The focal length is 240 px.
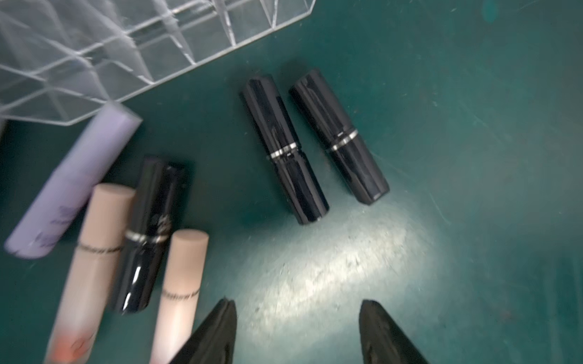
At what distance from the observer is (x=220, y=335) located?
0.08 m

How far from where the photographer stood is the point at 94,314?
12.7 cm

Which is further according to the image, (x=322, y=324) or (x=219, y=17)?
(x=322, y=324)

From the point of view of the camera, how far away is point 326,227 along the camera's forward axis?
148 millimetres

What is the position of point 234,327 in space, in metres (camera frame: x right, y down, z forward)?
(-0.023, 0.056, 0.098)

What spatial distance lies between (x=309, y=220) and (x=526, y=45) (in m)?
0.18

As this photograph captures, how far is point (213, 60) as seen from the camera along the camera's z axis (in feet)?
0.43

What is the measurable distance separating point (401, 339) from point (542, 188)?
0.18 m

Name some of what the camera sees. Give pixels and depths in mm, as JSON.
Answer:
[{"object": "single black tube", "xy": [147, 239], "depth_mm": 122}, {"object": "desk", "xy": [495, 159], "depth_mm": 156}]

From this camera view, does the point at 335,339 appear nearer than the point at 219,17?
No

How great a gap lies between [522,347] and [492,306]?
4.4 centimetres

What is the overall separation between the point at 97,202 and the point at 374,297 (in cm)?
16.7

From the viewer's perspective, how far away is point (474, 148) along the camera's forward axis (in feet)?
0.50

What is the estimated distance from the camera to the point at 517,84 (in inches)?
5.98

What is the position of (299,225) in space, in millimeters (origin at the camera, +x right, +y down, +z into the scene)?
(5, 25, 146)

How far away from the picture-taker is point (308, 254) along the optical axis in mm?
149

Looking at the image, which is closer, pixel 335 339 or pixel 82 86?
pixel 82 86

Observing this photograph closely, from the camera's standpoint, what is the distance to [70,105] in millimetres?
125
